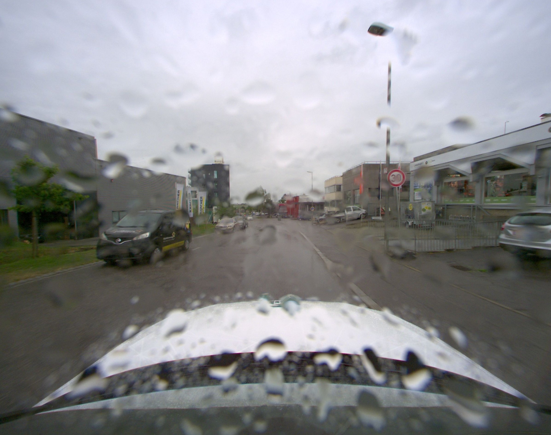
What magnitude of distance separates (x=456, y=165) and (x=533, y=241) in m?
12.7

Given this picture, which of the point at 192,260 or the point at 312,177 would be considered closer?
the point at 192,260

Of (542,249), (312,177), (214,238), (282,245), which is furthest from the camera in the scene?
(312,177)

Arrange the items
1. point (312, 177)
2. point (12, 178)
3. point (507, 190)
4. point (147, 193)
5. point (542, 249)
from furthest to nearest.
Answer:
1. point (312, 177)
2. point (147, 193)
3. point (507, 190)
4. point (12, 178)
5. point (542, 249)

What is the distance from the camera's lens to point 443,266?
6253 mm

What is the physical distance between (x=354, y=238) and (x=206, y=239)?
952 centimetres

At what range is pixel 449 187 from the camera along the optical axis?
19.2 meters

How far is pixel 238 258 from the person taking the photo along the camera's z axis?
8130 mm

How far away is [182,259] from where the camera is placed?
26.7ft

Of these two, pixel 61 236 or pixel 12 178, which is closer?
pixel 12 178

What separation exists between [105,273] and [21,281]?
163 cm

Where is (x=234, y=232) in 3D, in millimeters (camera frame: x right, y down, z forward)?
(-3911, 1456, 21369)

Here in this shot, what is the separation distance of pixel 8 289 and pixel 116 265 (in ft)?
7.24

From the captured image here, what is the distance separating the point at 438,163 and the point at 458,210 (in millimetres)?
4455

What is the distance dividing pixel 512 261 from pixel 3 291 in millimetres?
12541

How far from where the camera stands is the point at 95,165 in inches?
853

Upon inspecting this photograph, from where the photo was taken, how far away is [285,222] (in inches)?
1684

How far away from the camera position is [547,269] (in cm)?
546

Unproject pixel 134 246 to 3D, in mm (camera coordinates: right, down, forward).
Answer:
(-4393, 898, 6950)

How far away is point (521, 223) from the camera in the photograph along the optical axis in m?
6.11

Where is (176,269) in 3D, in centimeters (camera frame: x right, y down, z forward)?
(-288, 148, 650)

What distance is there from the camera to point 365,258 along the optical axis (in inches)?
299

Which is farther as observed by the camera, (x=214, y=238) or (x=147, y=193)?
(x=147, y=193)
